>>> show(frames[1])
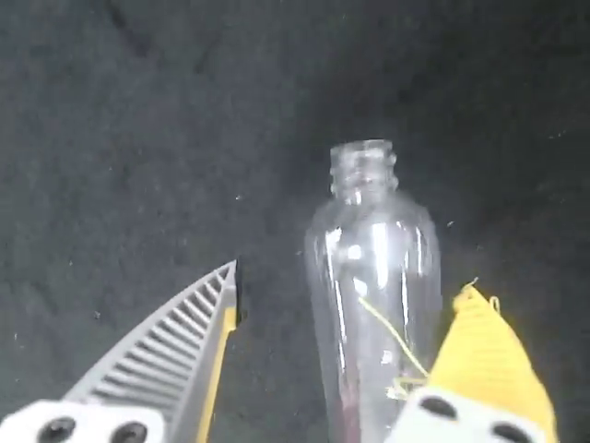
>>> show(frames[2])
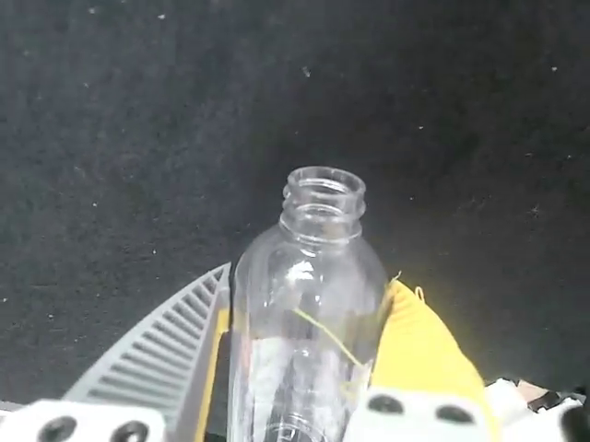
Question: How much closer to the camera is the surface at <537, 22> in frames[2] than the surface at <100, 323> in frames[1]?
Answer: 5.9 centimeters.

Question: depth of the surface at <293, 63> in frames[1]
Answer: 14.1 centimeters.

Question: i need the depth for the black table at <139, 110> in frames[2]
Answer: 13.2 centimeters.

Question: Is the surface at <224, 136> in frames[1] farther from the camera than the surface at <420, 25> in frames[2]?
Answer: Yes.

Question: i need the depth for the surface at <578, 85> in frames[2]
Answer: 14.0 centimeters.

